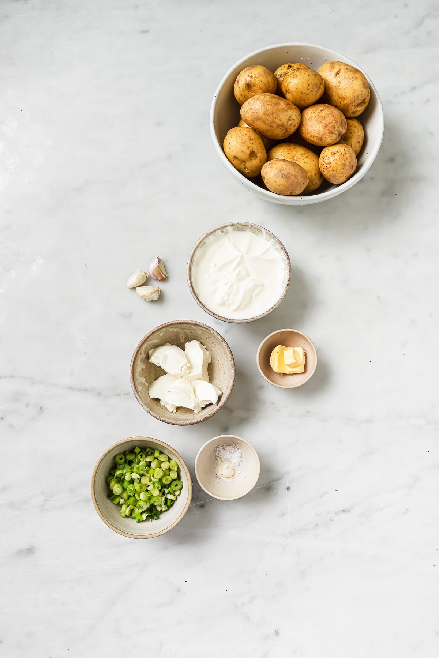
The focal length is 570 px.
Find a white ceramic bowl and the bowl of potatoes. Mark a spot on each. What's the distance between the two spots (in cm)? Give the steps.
White ceramic bowl: pixel (273, 62), depth ≈ 72.3 cm
Bowl of potatoes: pixel (297, 122), depth ≈ 68.1 cm
Offset in the image plane ≈ 9.5 cm
Depth offset = 72.3 - 68.1 = 4.2 cm
Distance = sqrt(offset in the image plane^2 + depth offset^2) = sqrt(9.5^2 + 4.2^2) = 10.4 cm
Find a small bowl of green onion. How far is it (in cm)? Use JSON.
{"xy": [141, 487], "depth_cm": 70.9}
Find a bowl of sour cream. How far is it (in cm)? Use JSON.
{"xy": [239, 271], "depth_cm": 71.3}
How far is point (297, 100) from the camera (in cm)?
67.7
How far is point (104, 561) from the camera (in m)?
0.758
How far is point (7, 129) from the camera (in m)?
0.789
